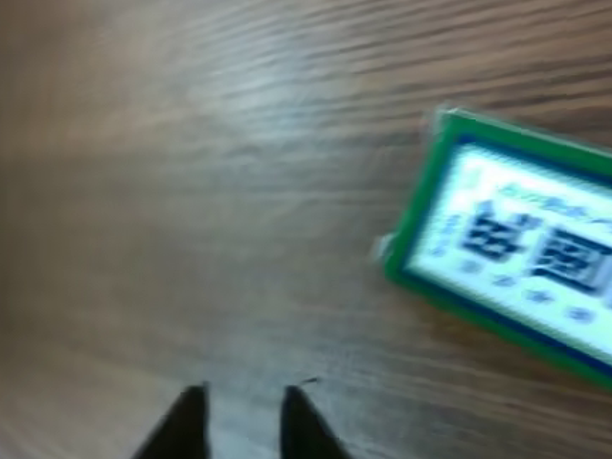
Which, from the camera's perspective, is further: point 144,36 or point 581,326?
point 144,36

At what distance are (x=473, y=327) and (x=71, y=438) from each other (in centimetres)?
18.1

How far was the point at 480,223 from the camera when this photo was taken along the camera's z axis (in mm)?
81

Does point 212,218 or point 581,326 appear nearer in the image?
point 581,326

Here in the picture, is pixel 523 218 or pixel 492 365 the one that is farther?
pixel 492 365

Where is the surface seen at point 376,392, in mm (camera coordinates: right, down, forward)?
(18, 42, 121)

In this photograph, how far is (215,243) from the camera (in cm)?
14.6

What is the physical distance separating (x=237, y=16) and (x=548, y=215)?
0.344 feet

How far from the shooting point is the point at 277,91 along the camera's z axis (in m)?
0.132

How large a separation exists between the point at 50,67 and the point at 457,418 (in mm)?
203

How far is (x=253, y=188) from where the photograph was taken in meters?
0.138

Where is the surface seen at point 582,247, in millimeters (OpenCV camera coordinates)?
(41, 3, 75)

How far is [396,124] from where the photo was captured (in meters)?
0.116

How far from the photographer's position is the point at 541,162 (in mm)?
77

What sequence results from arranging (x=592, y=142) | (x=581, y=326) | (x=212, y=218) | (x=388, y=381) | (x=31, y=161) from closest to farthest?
(x=581, y=326) → (x=592, y=142) → (x=388, y=381) → (x=212, y=218) → (x=31, y=161)

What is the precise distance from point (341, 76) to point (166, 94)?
66mm

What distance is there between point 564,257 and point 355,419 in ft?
0.235

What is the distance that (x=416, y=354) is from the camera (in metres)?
0.115

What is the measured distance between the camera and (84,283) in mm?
184

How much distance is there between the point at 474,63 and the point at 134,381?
153mm

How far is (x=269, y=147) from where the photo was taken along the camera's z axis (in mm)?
134

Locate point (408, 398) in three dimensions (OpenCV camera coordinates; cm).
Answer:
(2.5, 4.2, 11.7)

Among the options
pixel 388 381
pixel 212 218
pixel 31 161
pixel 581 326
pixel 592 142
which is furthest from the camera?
pixel 31 161
